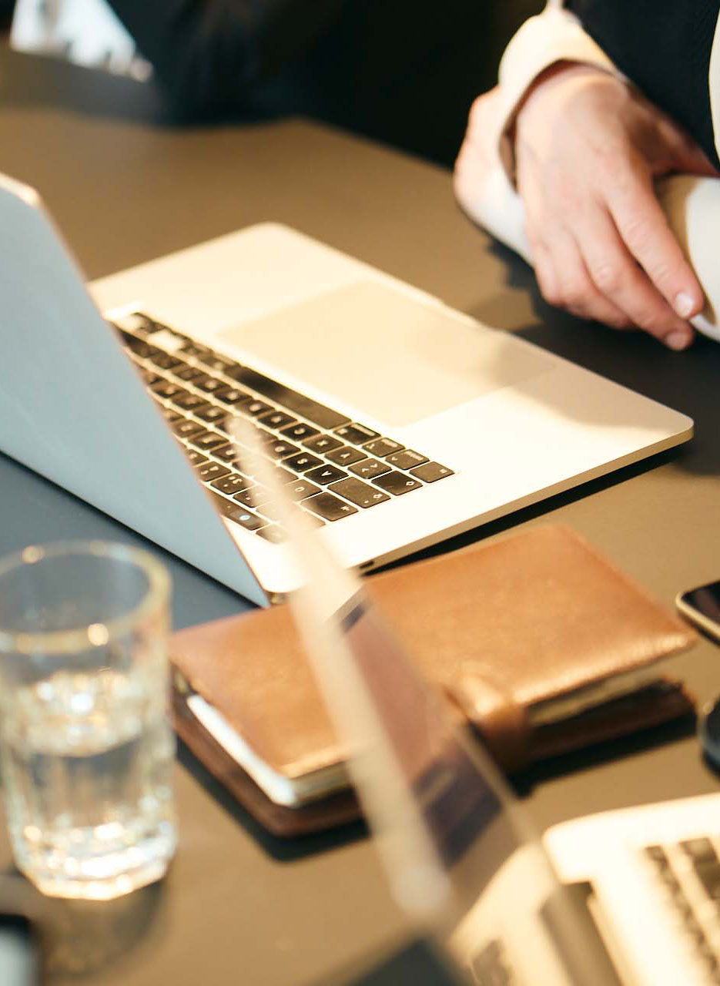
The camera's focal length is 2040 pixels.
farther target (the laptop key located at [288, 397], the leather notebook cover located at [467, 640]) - The laptop key.
